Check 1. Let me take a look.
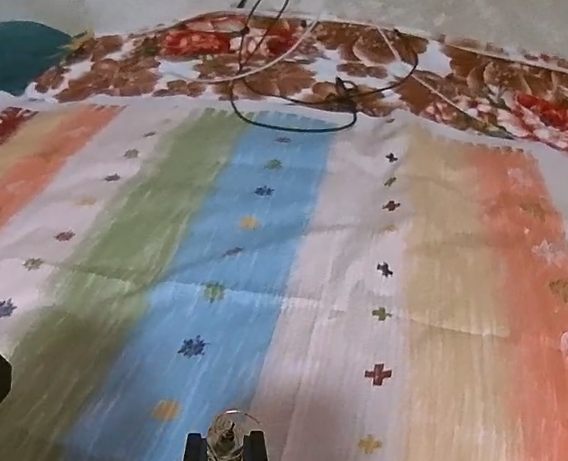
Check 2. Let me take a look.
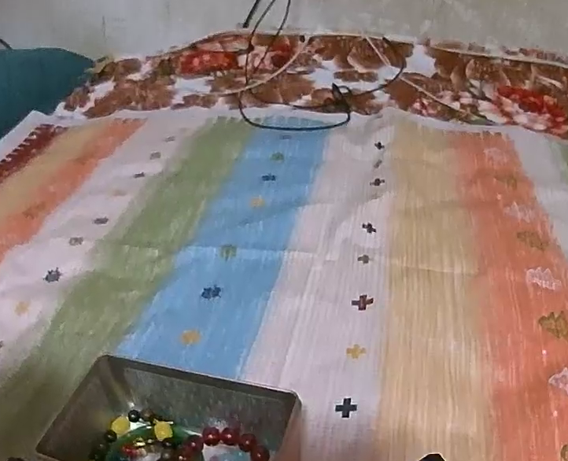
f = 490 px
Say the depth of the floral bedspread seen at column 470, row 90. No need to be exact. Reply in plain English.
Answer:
That's 864 mm.
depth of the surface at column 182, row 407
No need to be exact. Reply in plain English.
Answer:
It's about 306 mm away.
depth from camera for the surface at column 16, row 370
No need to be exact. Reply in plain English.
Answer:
Roughly 367 mm.
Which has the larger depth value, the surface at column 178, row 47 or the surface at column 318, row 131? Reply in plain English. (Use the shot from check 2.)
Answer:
The surface at column 178, row 47 is more distant.
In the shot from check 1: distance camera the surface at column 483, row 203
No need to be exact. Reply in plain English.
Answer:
The surface at column 483, row 203 sits about 543 mm away.
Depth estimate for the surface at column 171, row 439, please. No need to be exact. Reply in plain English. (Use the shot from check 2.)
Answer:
The depth is 303 mm.
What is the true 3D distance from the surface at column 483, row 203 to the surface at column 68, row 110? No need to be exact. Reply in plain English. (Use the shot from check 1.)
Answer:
roughly 666 mm
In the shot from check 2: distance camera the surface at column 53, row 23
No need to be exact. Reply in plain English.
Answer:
1140 mm.
